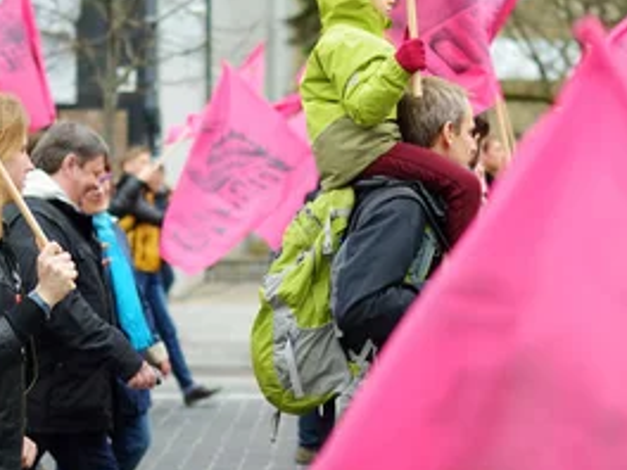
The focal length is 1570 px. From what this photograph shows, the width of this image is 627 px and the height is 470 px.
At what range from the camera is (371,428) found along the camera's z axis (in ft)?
5.61

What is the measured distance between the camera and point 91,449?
5663mm

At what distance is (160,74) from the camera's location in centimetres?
2200

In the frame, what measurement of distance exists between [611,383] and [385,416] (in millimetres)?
247

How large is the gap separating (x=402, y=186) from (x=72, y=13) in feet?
53.5

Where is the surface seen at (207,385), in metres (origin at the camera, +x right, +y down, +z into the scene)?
(-0.81, 1.15, 12.01)

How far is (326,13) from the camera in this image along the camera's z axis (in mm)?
4803

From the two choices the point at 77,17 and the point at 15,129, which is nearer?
the point at 15,129

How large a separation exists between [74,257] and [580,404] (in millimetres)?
3856

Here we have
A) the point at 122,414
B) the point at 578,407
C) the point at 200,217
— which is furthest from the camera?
the point at 200,217

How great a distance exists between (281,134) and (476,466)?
896 cm

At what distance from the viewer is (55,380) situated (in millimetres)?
5514

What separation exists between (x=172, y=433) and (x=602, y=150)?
8217mm

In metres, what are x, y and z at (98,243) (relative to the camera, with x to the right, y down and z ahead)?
(-0.76, 0.03, 5.61)

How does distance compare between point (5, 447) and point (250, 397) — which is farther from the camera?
point (250, 397)

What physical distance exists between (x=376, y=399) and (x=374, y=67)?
277 centimetres

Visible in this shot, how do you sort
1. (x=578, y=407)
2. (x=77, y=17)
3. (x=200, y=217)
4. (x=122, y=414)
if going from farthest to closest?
1. (x=77, y=17)
2. (x=200, y=217)
3. (x=122, y=414)
4. (x=578, y=407)

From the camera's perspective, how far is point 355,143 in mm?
4460

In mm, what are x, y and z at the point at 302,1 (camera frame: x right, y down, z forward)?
(-197, -4375, 29344)

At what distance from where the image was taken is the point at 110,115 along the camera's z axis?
16.4 meters

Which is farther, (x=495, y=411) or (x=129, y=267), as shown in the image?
(x=129, y=267)

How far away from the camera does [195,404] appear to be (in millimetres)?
10936

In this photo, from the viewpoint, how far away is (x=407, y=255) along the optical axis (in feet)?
14.0
